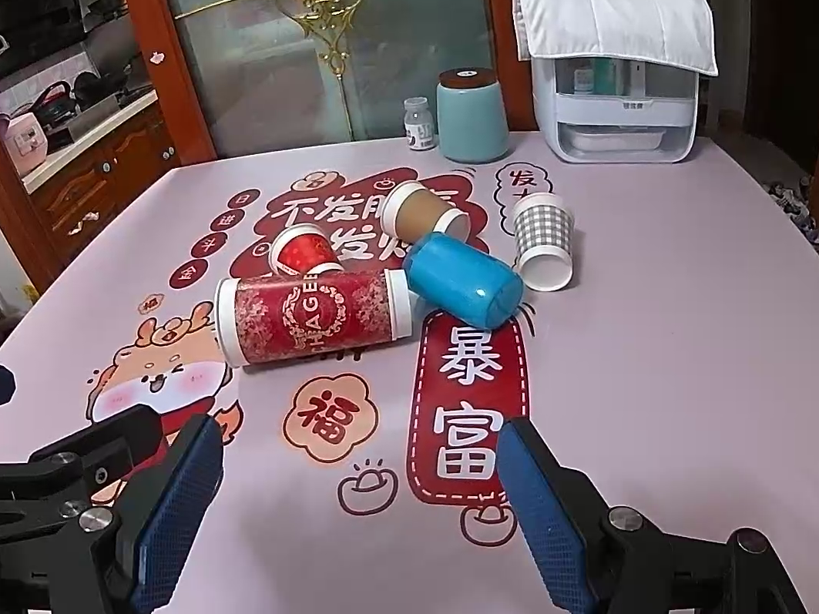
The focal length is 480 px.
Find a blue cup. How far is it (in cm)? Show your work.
Location: (455, 276)
Edge pixels: (410, 248), (514, 311)
Size in the image = sqrt((514 - 410)**2 + (311 - 248)**2) = 122 px
Physical size ~ 11.6 cm
Distance = focal length * physical size / size in the image = 480 * 11.6 / 122 = 45.6 cm
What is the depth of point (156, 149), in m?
2.00
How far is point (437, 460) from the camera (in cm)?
34.7
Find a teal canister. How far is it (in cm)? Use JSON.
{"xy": [473, 130], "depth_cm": 67.9}
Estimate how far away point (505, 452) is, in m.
0.12
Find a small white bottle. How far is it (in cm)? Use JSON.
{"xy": [421, 133], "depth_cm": 76.8}
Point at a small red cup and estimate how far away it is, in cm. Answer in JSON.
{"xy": [301, 248], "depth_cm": 49.7}
